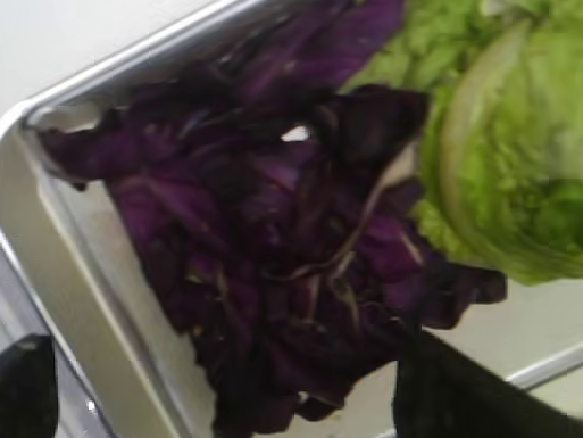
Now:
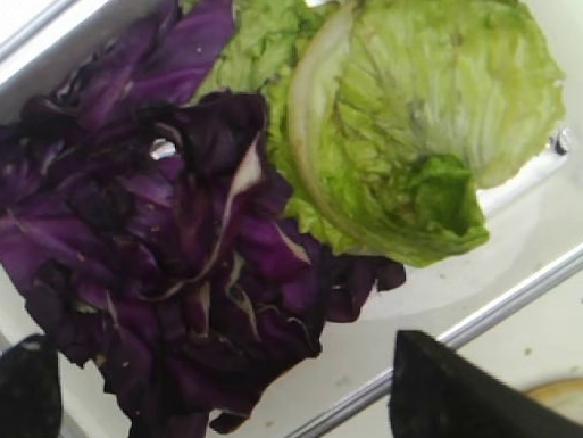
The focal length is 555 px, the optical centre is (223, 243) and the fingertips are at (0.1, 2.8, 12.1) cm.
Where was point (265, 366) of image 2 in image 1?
[355, 361]
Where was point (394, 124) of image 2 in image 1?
[533, 144]
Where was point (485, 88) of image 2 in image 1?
out of view
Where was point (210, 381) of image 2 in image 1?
[302, 368]
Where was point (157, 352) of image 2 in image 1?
[256, 331]
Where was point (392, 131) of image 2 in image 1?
[529, 150]
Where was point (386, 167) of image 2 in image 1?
[513, 184]
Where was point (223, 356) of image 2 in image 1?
[317, 345]
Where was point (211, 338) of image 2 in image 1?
[311, 325]
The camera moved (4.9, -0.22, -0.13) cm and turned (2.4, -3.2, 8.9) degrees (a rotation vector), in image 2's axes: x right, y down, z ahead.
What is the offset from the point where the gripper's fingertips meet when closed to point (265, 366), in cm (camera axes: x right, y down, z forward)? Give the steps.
Match in image 1: (355, 361)
Lens distortion: small
Corrected for the turn = (355, 361) rotated by (-2.4, 3.2, -8.9) degrees = (409, 363)
Shift in x = 409 − 265 = 144 px
Pixels from centre = 409 − 223 = 186 px
Depth = (focal length × move right − pixels from centre × move ahead) / shift = (555 × 4.9 − 186 × (-0.13)) / 144 = (2719.5 − (-24.18)) / 144 = 2743.68 / 144 = 19.1 cm
Right of the camera = (x − centre x) × depth / focal length = (265 − 223) × 19.1 / 555 = 1.4 cm
Down from the camera = (y − centre y) × depth / focal length = (366 − 243) × 19.1 / 555 = 4.2 cm
Offset = (right, down, depth) − fingertips = (1.4, 4.2, 19.1) − (0.1, 2.8, 12.1) = (1.3, 1.4, 7.0) cm
Would the fingertips close on that exact spot? no
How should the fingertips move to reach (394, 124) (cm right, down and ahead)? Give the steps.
Match in image 1: (533, 144)
Lens distortion: small
Corrected for the turn = (533, 144) rotated by (-2.4, 3.2, -8.9) degrees = (554, 115)
Shift in x = 554 − 394 = 160 px
Pixels from centre = 554 − 223 = 331 px
Depth = (focal length × move right − pixels from centre × move ahead) / shift = (555 × 4.9 − 331 × (-0.13)) / 160 = (2719.5 − (-43.03)) / 160 = 2762.53 / 160 = 17.3 cm
Right of the camera = (x − centre x) × depth / focal length = (394 − 223) × 17.3 / 555 = 5.3 cm
Down from the camera = (y − centre y) × depth / focal length = (124 − 243) × 17.3 / 555 = -3.7 cm
Offset = (right, down, depth) − fingertips = (5.3, -3.7, 17.3) − (0.1, 2.8, 12.1) = (5.2, -6.5, 5.2) cm
Would the fingertips close on that exact spot? no
